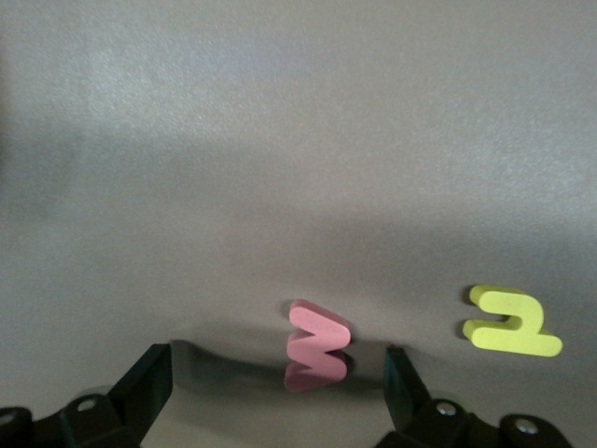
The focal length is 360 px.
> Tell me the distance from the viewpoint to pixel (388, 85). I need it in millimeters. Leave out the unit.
129
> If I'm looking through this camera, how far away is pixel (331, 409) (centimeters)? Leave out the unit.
15.1
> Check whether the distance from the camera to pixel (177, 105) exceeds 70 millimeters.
Yes.
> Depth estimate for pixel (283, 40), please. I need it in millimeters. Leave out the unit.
128
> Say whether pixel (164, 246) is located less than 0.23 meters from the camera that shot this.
Yes.
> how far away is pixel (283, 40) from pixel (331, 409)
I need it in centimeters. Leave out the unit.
14.6
